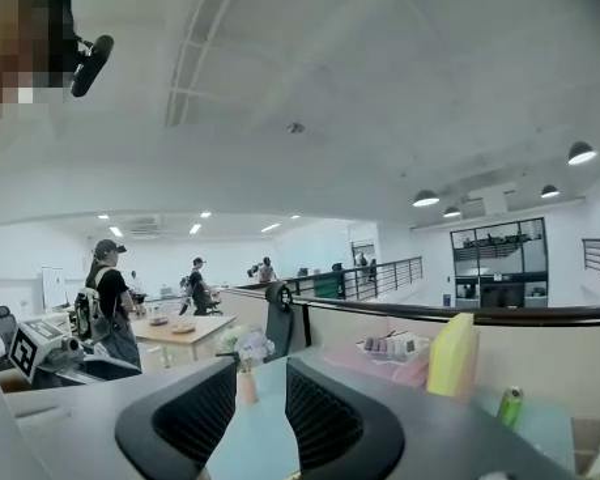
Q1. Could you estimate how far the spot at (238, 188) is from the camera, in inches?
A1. 103.9 in.

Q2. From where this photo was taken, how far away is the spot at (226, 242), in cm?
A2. 498.5 cm.

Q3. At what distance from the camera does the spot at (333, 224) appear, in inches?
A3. 217.5 in.

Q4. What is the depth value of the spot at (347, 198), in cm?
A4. 396.9 cm.

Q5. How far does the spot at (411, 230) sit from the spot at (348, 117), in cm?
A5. 485.0 cm.

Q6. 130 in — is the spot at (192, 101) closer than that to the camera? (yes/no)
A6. Yes.

